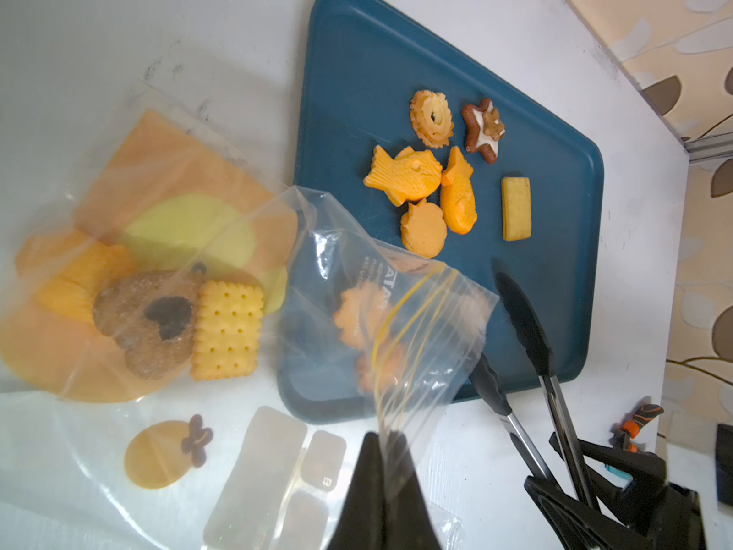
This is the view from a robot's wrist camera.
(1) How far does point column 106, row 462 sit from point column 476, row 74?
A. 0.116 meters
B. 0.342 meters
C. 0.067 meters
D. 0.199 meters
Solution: B.
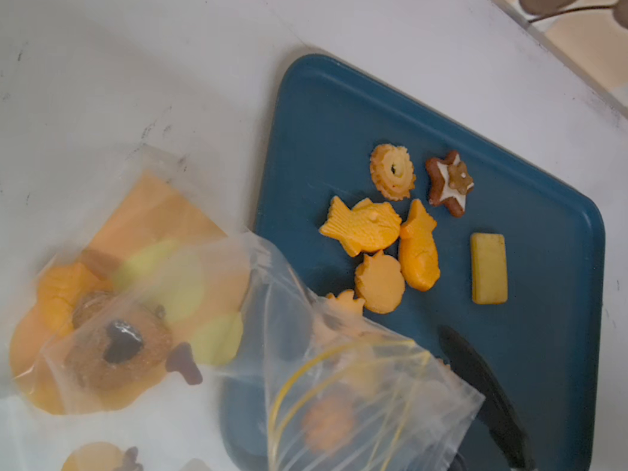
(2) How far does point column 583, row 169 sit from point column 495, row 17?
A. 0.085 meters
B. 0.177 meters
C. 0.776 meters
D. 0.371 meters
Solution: B.
